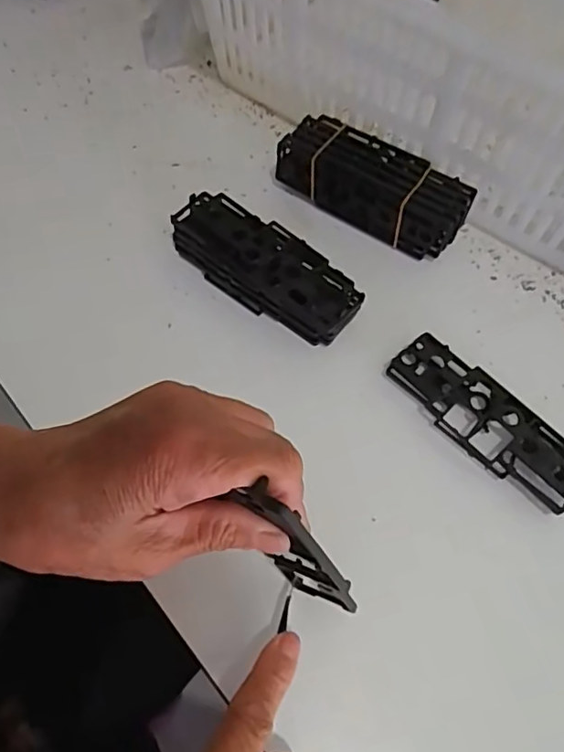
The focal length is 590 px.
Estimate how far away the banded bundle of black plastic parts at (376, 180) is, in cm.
40.7
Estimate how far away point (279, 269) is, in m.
0.36
